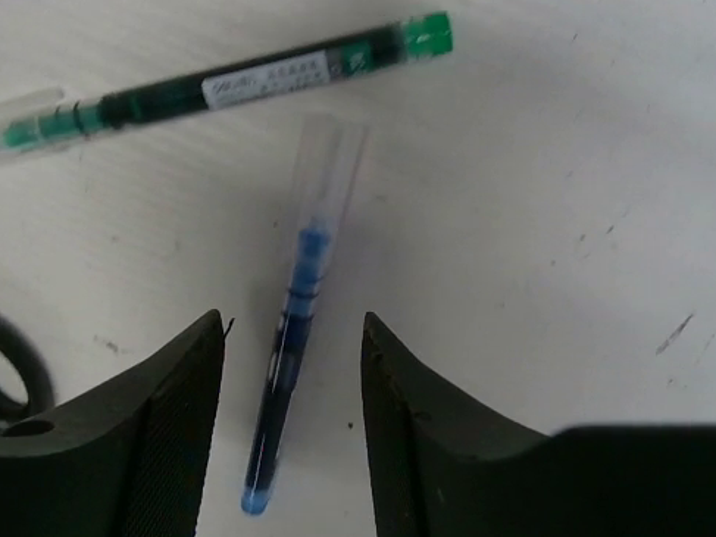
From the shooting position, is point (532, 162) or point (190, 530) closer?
point (190, 530)

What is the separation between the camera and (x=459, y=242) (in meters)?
0.161

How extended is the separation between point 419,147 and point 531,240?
1.61 inches

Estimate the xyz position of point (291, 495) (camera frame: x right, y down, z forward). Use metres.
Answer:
(-0.024, 0.082, 0.207)

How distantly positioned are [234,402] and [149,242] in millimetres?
61

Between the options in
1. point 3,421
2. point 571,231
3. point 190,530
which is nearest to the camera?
point 190,530

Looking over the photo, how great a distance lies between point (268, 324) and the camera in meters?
0.173

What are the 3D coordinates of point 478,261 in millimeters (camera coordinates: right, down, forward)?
(33, -2, 163)

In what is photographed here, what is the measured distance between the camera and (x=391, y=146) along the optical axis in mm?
148

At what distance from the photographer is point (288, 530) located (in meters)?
0.216

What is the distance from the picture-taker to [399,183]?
0.152 m

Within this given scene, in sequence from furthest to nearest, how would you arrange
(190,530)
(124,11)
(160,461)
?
1. (124,11)
2. (190,530)
3. (160,461)

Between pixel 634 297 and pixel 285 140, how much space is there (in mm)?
108

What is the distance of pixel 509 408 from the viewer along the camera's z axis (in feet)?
0.617

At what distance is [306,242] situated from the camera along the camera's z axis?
15.9 cm

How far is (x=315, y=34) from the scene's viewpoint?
13.5cm

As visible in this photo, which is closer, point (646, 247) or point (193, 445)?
point (193, 445)

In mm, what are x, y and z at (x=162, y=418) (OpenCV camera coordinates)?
(-30, 23, 86)

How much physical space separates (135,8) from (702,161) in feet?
0.475

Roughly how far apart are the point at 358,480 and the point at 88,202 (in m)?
0.129

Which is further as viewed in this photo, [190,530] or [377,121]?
[377,121]

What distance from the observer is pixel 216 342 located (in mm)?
135

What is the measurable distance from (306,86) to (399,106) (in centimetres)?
2.4
